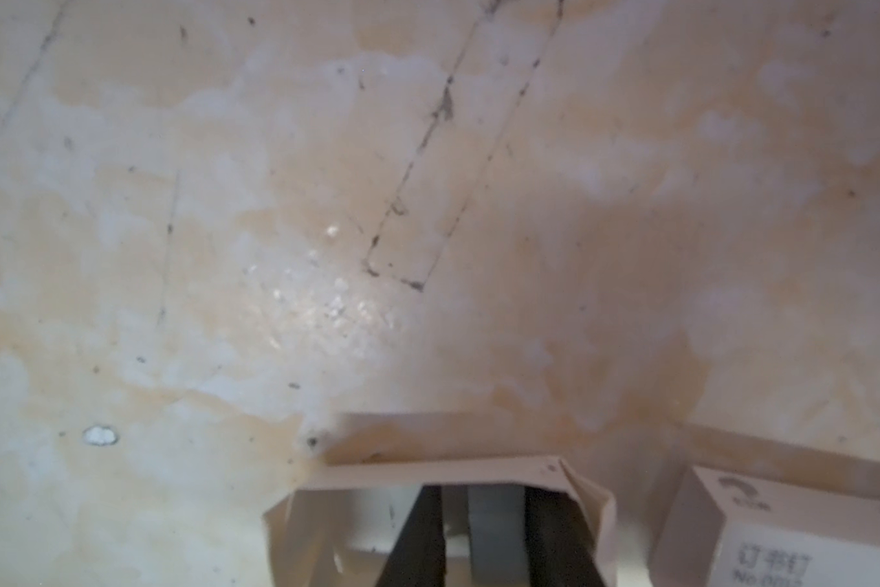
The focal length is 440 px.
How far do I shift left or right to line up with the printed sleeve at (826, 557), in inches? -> 2.5 inches right.
